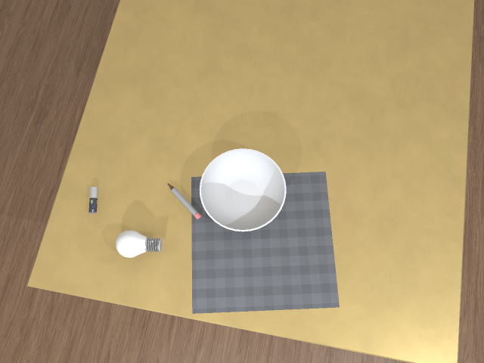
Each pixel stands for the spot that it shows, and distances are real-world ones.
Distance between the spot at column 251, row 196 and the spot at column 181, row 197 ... 13.5 cm
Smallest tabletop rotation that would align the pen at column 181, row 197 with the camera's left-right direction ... 47°
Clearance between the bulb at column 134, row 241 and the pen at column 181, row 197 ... 7.5 cm
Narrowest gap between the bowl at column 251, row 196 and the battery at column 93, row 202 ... 20.4 cm
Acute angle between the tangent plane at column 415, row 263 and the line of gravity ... 90°
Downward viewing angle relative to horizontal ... 72°
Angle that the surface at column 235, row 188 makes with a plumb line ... 90°
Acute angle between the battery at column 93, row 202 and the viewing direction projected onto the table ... 2°
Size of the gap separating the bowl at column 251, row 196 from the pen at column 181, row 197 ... 2.6 cm
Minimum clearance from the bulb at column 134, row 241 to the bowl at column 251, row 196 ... 9.6 cm
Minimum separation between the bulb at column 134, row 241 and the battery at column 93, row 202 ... 7.3 cm
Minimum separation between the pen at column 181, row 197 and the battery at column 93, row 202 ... 13.4 cm
